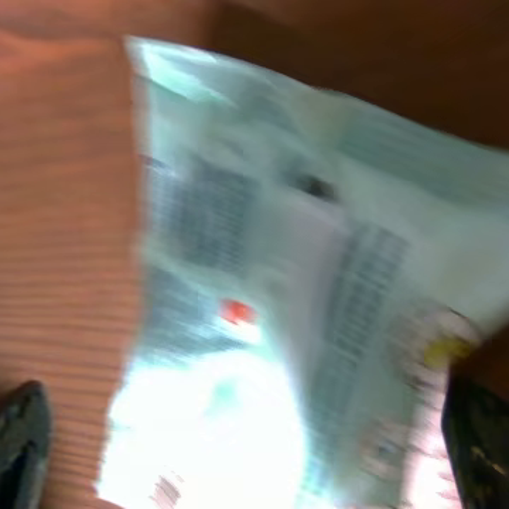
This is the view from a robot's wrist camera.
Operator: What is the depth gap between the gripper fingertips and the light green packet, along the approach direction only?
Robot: Roughly 0.9 cm.
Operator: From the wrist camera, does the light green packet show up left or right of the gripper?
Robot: Right.
